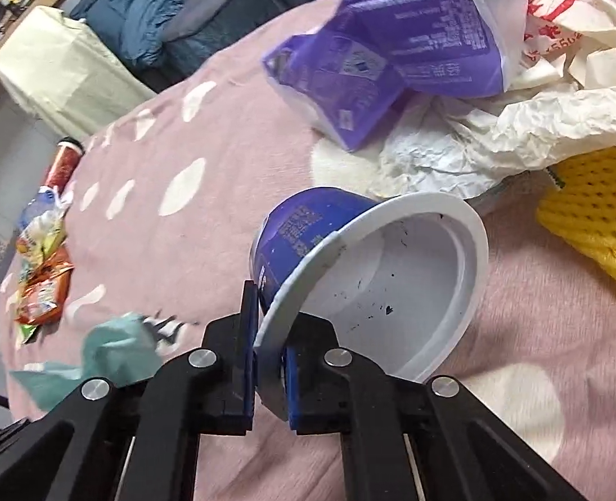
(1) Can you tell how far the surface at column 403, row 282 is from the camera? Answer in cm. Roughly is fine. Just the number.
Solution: 15
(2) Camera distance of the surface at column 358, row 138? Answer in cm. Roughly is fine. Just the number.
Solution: 19
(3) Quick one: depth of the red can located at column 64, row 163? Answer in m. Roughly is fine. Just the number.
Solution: 0.76
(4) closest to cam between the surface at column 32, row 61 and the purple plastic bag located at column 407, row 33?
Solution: purple plastic bag located at column 407, row 33
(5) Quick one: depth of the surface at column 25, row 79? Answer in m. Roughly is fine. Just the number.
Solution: 1.00
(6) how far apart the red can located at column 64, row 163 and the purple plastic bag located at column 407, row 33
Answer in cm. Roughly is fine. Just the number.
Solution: 96
